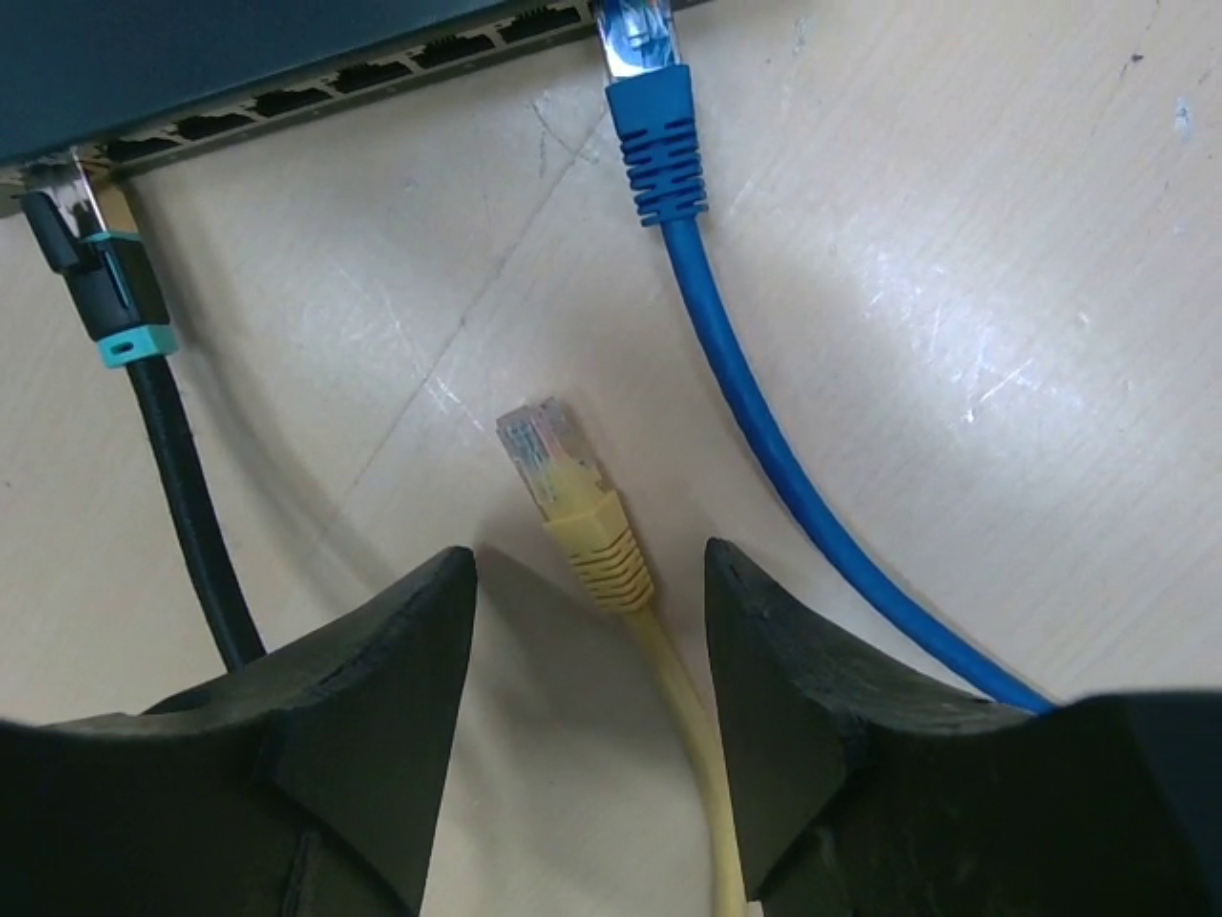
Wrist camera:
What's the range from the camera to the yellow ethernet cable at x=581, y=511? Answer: 14.1 cm
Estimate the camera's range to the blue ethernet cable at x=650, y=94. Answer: 11.5 cm
